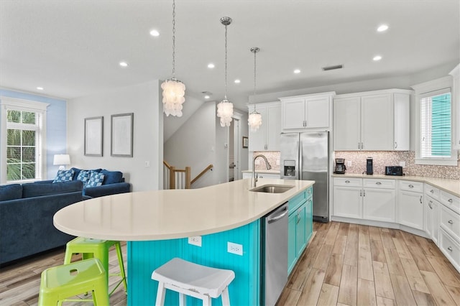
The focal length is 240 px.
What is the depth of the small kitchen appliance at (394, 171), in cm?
430.1
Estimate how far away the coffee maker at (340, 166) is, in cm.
472.9
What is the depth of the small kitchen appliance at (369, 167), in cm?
448.4
